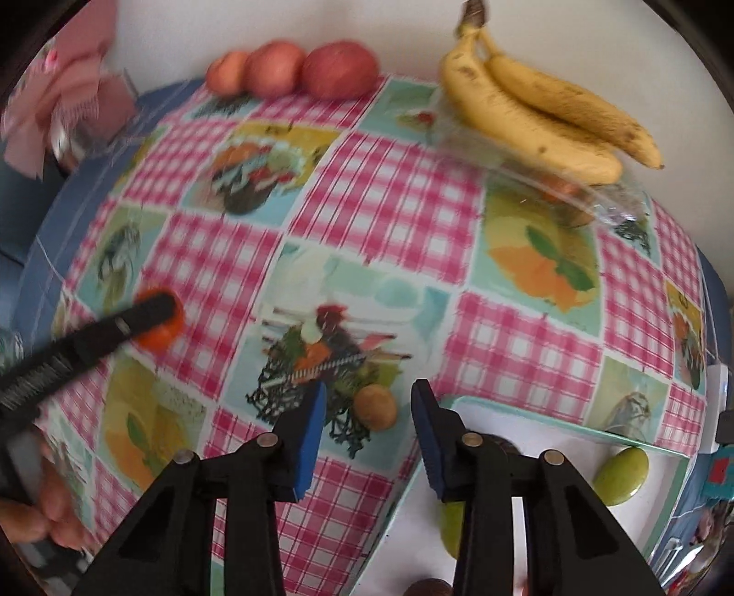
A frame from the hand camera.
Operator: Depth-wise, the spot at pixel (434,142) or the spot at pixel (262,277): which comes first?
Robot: the spot at pixel (262,277)
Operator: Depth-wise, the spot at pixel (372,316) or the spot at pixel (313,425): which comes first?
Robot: the spot at pixel (313,425)
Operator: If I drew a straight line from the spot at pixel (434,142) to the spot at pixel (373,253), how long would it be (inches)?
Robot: 5.3 inches
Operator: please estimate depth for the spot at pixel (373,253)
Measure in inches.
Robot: 7.1 inches
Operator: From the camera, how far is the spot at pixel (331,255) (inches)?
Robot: 7.1 inches
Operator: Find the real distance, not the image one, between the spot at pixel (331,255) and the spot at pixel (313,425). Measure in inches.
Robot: 4.7 inches
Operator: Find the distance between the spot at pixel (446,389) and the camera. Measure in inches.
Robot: 6.3 inches
